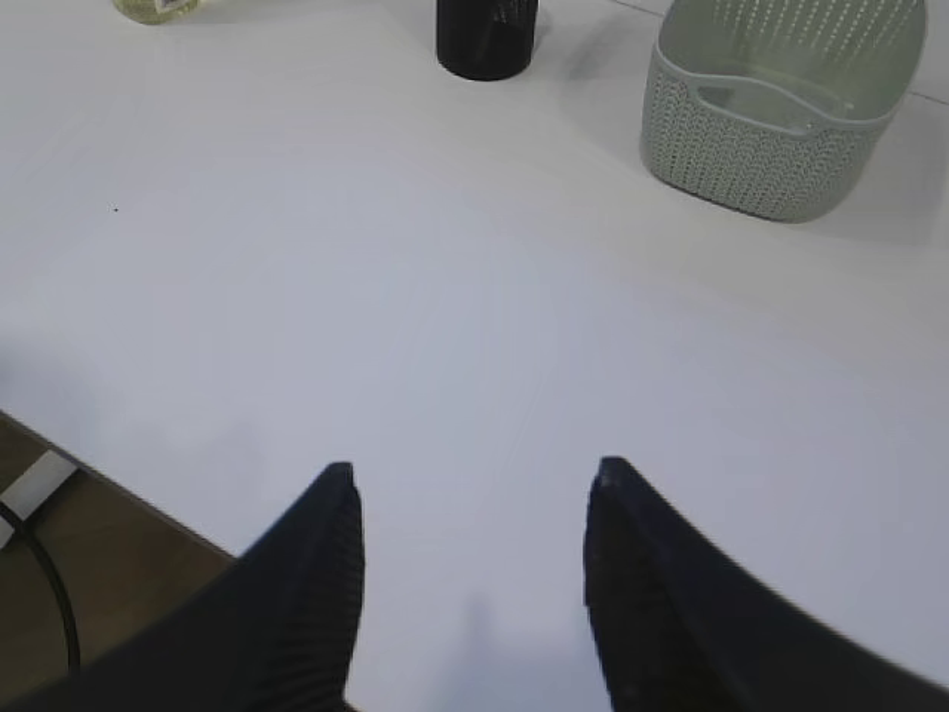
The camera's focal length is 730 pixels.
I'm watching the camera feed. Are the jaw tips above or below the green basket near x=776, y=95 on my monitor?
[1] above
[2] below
2
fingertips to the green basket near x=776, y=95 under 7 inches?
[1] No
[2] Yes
1
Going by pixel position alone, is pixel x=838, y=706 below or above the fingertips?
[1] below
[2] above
1
